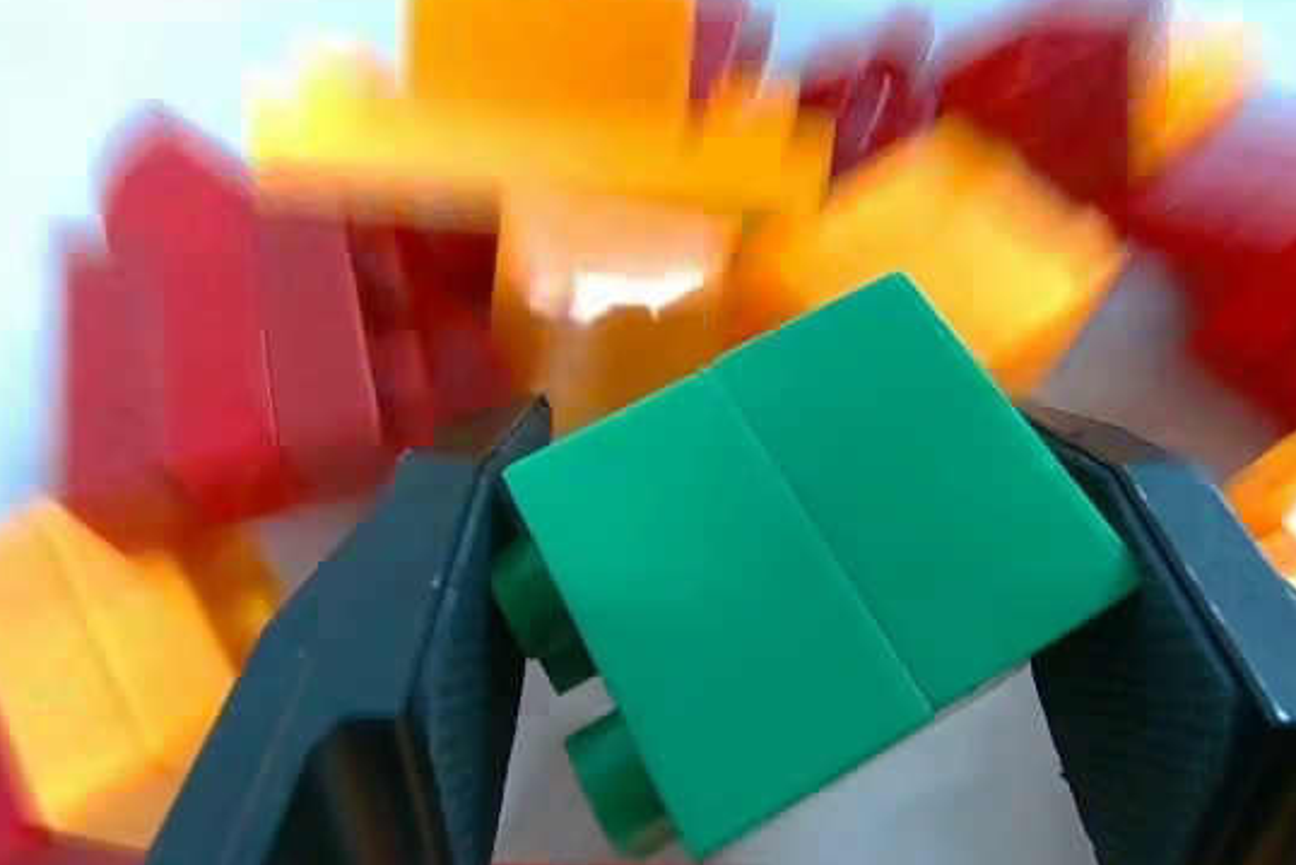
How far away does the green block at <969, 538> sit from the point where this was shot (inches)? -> 2.8 inches
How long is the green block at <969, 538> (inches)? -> 1.3 inches
